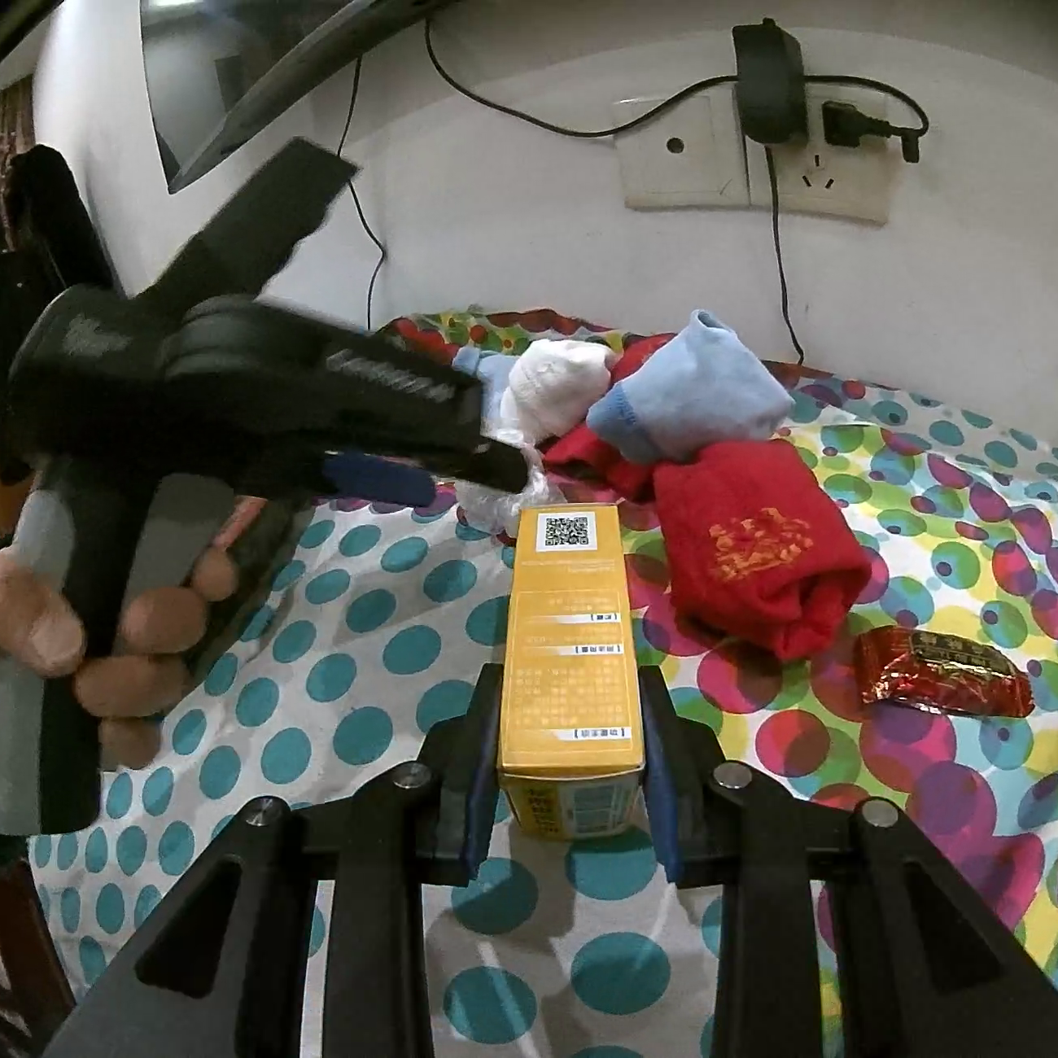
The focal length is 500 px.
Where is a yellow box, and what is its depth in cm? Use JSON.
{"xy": [570, 703], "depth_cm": 9.5}
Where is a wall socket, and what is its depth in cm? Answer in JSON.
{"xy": [837, 181], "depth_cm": 19.7}
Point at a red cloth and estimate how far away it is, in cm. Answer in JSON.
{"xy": [768, 563], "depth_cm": 13.6}
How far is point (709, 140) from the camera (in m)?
0.215
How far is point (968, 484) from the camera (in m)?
0.196
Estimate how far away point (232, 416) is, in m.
0.092
